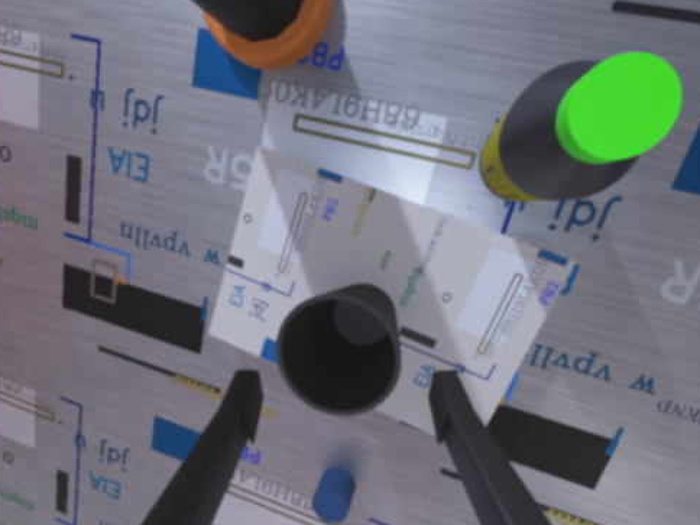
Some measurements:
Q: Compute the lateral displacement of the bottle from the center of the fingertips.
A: 75 mm right
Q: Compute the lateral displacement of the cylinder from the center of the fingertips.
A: 6 mm left
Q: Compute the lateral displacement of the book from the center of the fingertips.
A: 37 mm right
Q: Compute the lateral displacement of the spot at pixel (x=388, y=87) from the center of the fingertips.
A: 29 mm right
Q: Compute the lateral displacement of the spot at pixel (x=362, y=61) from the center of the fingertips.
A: 11 mm right
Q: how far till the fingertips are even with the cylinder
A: 70 mm
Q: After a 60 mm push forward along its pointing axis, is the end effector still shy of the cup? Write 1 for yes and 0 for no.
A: 1
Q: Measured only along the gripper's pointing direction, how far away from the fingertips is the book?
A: 139 mm
